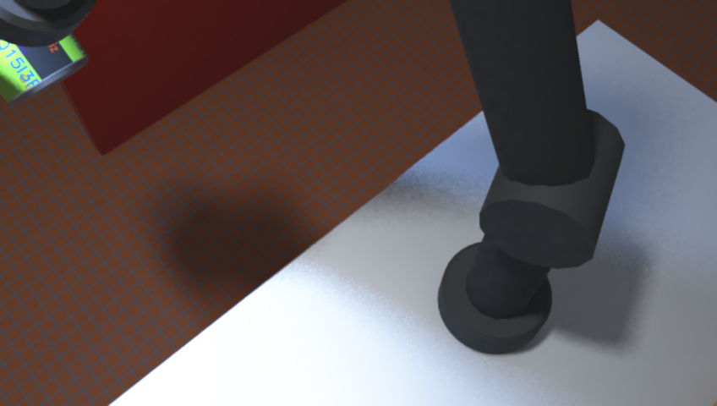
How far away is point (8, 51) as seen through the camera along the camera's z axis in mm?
521

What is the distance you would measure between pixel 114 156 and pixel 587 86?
1118 mm

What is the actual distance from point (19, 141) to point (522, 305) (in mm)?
1352

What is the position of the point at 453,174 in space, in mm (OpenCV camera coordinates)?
(92, -27, 663)

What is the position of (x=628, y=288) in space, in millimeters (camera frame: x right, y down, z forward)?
(239, 75, 609)

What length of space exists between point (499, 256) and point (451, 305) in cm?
9.8

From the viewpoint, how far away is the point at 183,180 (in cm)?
149.8

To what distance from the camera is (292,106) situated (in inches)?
63.24

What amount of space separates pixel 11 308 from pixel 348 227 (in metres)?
0.994

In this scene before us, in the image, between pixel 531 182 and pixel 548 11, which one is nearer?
pixel 548 11

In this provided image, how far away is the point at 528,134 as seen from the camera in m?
0.356

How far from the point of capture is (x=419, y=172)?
66.3cm

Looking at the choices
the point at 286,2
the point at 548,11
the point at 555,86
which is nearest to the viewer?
the point at 548,11

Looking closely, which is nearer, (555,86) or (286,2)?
(555,86)

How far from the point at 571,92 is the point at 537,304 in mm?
261

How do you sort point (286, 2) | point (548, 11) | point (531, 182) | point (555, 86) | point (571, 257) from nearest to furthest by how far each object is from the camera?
1. point (548, 11)
2. point (555, 86)
3. point (531, 182)
4. point (571, 257)
5. point (286, 2)

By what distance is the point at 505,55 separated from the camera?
0.317 metres

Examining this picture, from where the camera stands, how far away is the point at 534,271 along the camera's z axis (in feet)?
1.555

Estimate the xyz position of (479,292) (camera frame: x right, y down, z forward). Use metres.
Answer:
(0.094, 0.069, 0.534)

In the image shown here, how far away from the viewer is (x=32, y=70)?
52.7 centimetres

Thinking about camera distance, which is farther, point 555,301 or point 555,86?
point 555,301

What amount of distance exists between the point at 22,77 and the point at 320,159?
1.023m

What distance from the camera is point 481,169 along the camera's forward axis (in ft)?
2.186
